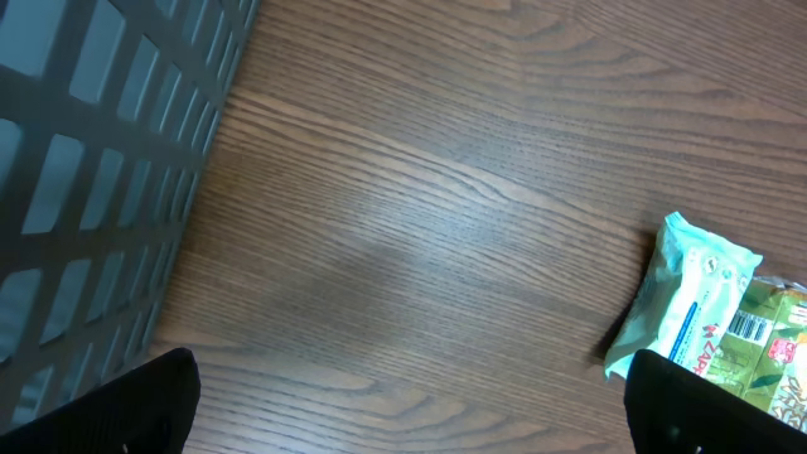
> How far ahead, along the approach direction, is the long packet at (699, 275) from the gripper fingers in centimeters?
16.1 cm
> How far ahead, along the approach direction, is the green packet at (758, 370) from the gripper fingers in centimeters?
14.6 cm
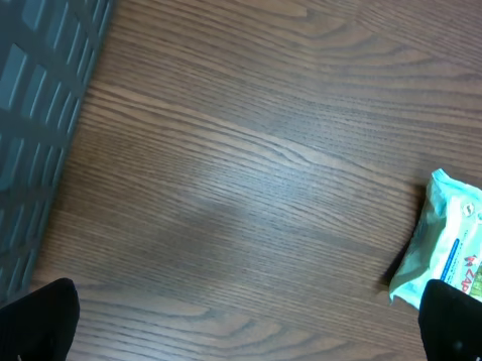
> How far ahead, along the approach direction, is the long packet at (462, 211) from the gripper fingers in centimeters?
17.1 cm
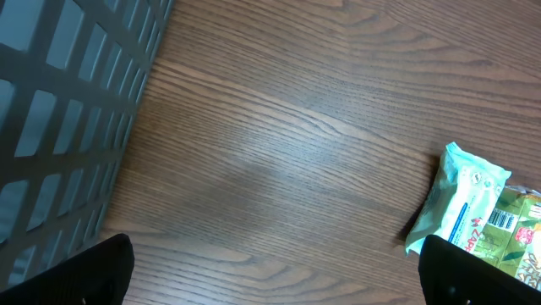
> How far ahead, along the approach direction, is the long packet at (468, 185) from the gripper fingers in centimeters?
16.1 cm
